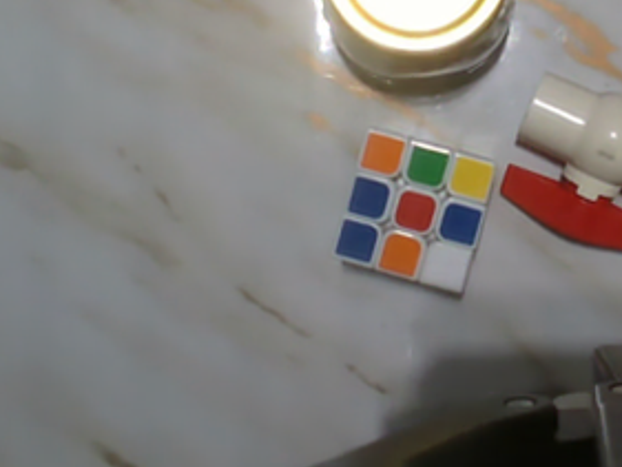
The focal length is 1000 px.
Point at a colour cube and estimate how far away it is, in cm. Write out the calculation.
Position in the image: (410, 233)
Opposite edges: (397, 277), (434, 145)
Span in the image = √((434 - 397)² + (277 - 145)²) = 137 px
Physical span ≈ 5.5 cm
Distance from the camera = focal length · physical span / span in the image = 1000 · 5.5 / 137 = 40.1 cm
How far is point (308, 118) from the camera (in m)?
0.45
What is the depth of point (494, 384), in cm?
45.4
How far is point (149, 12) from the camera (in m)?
0.45
